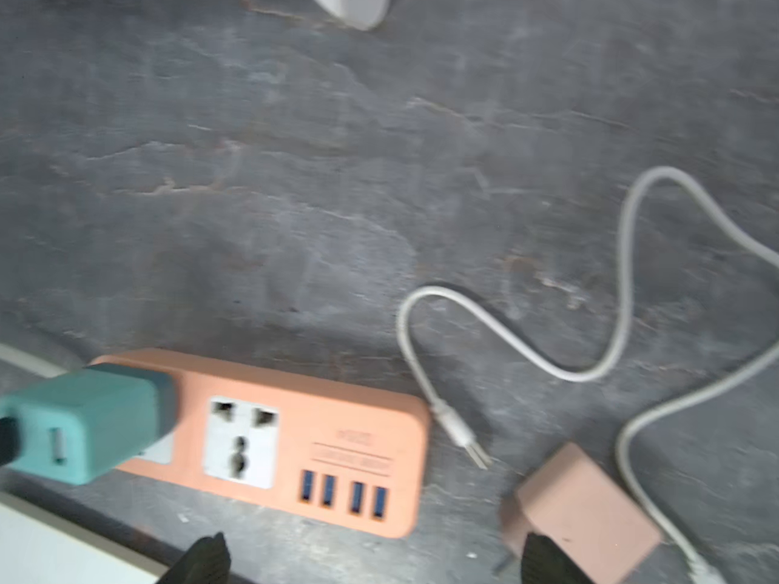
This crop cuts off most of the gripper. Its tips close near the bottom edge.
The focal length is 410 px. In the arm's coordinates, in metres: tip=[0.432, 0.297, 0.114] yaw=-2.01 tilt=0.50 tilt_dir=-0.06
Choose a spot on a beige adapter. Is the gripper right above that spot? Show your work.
Beige adapter: pixel (304, 445)
Spot straight below the gripper: (413, 462)
Error right in the image: about -0.045 m
Error up in the image: about 0.004 m
Image right, in the arm's axes = (cos(yaw), sin(yaw)) = (cos(-2.01), sin(-2.01)) = (-0.425, -0.905)
Image up, in the arm's axes = (-sin(yaw), cos(yaw)) = (0.905, -0.425)
Move = error right * image right + error up * image up = -0.045 * (-0.425, -0.905) + 0.004 * (0.905, -0.425) = (0.023, 0.039) m
New position = tip + move = (0.432, 0.297) + (0.023, 0.039) = (0.455, 0.336) m
Length of the move = sqrt(0.023^2 + 0.039^2) = 0.045 m
Lined up (within 0.02 m)? 0.045 >= 0.02, so no
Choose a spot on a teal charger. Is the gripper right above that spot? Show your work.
Teal charger: pixel (93, 415)
Spot straight below the gripper: (413, 462)
Error right in the image: about -0.104 m
Error up in the image: about 0.022 m
Image right, in the arm's axes = (cos(yaw), sin(yaw)) = (cos(-2.01), sin(-2.01)) = (-0.425, -0.905)
Image up, in the arm's axes = (-sin(yaw), cos(yaw)) = (0.905, -0.425)
Move = error right * image right + error up * image up = -0.104 * (-0.425, -0.905) + 0.022 * (0.905, -0.425) = (0.064, 0.085) m
New position = tip + move = (0.432, 0.297) + (0.064, 0.085) = (0.496, 0.382) m
Length of the move = sqrt(0.064^2 + 0.085^2) = 0.106 m
Lined up (within 0.02 m)? 0.106 >= 0.02, so no
